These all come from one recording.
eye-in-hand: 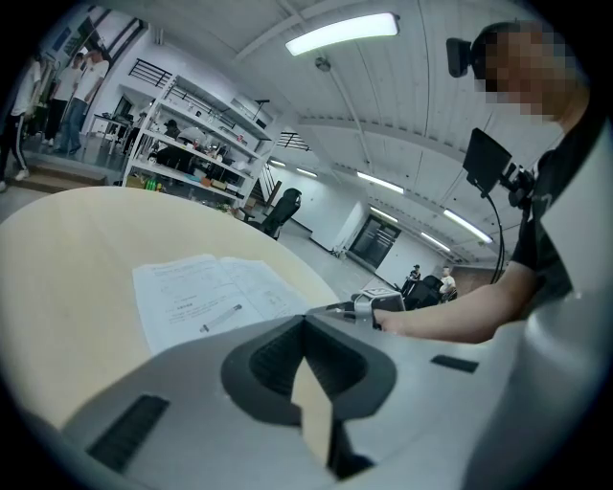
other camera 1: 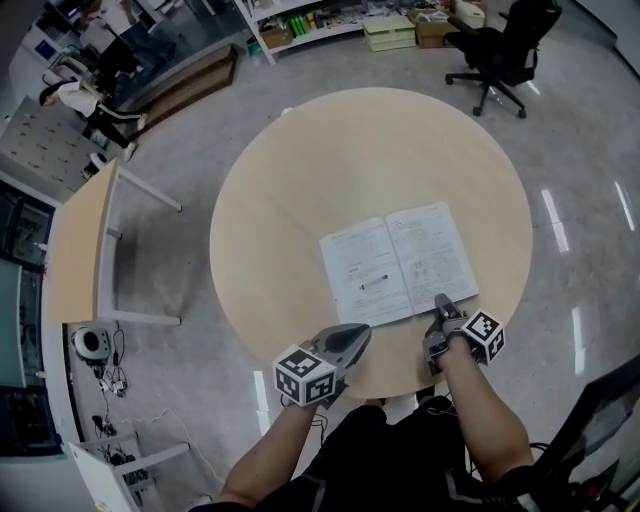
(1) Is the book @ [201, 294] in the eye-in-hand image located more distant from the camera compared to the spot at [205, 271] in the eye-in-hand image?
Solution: no
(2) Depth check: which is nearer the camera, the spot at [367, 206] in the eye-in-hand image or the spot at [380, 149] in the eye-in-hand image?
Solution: the spot at [380, 149] in the eye-in-hand image
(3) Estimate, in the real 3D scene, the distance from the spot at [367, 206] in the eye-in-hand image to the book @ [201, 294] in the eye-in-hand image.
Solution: approx. 5.88 metres
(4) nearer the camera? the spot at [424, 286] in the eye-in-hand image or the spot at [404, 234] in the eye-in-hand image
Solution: the spot at [424, 286] in the eye-in-hand image
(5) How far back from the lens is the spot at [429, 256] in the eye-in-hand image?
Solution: approx. 4.71 metres
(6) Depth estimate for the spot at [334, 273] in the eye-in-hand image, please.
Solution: approx. 3.89 metres
